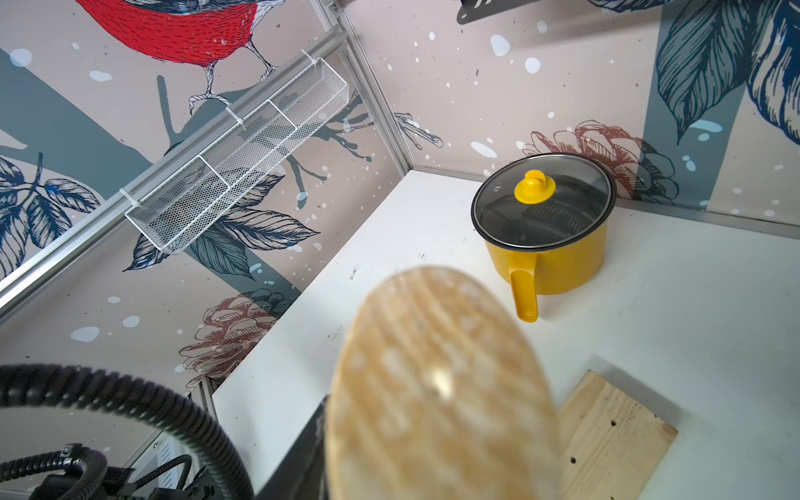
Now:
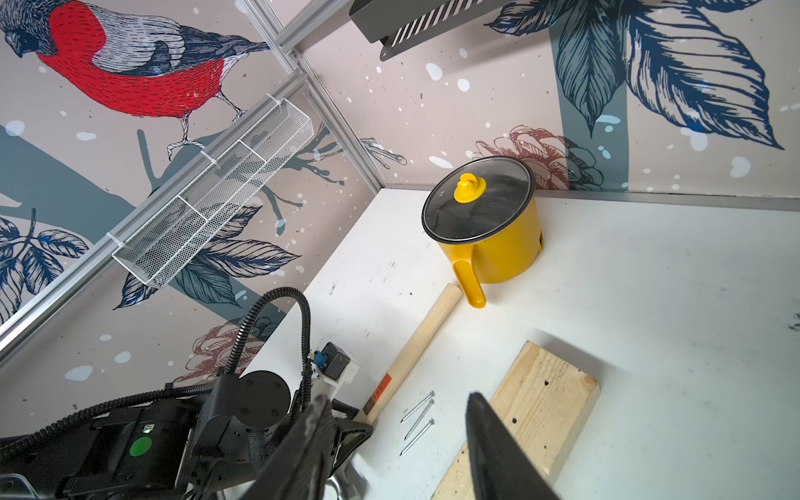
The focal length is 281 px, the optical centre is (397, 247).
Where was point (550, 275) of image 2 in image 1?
[610, 295]
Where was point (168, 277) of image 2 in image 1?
[184, 244]
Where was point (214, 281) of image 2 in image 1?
[229, 251]
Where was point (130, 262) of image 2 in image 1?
[143, 223]
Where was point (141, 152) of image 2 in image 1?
[160, 101]
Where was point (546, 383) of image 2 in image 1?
[613, 423]
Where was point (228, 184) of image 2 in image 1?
[252, 148]
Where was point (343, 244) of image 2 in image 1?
[366, 226]
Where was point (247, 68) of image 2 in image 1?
[282, 17]
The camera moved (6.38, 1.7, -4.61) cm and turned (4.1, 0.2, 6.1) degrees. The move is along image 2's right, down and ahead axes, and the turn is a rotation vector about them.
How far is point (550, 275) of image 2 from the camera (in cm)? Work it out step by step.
In image 1: (610, 295)
Lens distortion: small
With the camera's turn undone = (610, 295) rotated by (-4.1, -0.2, -6.1) degrees = (616, 293)
Parallax in x = 616 - 550 = 66 px
Pixels from centre = 616 - 397 = 219 px
Depth = (focal length * move right - pixels from centre * move ahead) / parallax = (281 * 6.38 - 219 * (-4.61)) / 66 = (1792.78 - (-1009.59)) / 66 = 2802.37 / 66 = 42.5 cm
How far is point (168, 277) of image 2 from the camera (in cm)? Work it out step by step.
In image 1: (184, 244)
Lens distortion: small
With the camera's turn undone = (184, 244) rotated by (-4.1, -0.2, -6.1) degrees = (183, 287)
Parallax in x = 183 - 168 = 15 px
Pixels from centre = 183 - 397 = -214 px
Depth = (focal length * move right - pixels from centre * move ahead) / parallax = (281 * 6.38 - (-214) * (-4.61)) / 15 = (1792.78 - 986.54) / 15 = 806.24 / 15 = 53.7 cm
